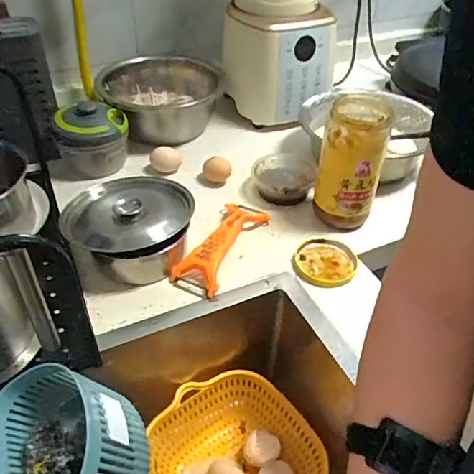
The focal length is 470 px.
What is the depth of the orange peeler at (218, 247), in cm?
64.6
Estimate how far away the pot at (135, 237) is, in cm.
63.2
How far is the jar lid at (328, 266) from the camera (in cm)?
64.3
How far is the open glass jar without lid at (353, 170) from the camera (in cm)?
66.6
